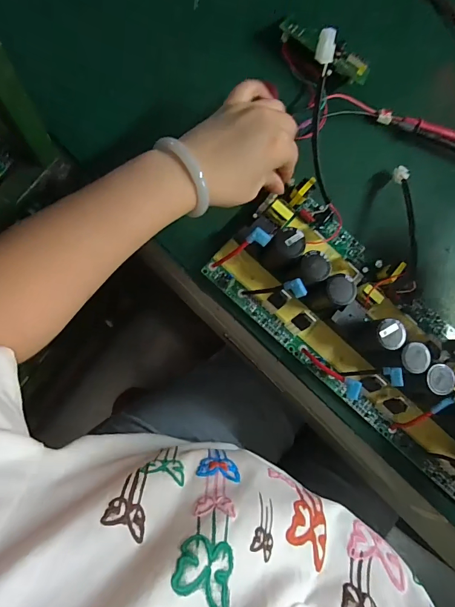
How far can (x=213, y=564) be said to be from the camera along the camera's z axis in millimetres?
186

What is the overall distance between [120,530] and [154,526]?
0.021 m

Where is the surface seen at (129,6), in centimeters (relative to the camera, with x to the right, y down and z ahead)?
(-10.2, -30.9, 38.5)

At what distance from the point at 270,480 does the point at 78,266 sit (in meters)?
0.205

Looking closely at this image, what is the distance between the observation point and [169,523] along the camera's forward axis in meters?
0.204

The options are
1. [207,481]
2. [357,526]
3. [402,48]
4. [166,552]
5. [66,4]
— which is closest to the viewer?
[166,552]

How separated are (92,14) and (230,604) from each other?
1.623 feet

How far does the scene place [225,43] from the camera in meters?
0.421

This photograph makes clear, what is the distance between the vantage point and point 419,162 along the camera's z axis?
40.9 cm

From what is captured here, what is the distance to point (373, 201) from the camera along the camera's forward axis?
0.405 meters

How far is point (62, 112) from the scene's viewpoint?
352 millimetres

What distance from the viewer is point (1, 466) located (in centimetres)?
18.8

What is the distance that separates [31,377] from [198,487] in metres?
0.612

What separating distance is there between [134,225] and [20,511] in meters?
0.185

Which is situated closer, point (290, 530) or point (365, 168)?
point (290, 530)

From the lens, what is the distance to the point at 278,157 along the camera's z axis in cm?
29.5

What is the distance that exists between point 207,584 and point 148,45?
18.67 inches

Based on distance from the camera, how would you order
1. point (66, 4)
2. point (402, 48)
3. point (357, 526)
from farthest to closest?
point (402, 48) > point (66, 4) > point (357, 526)

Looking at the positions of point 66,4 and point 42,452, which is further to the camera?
point 66,4

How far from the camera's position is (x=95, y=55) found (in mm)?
374

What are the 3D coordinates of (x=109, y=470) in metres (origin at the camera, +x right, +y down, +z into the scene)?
(-0.078, 0.110, 0.245)

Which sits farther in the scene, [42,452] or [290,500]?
[290,500]

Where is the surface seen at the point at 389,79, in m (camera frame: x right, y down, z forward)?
(0.210, -0.291, 0.481)
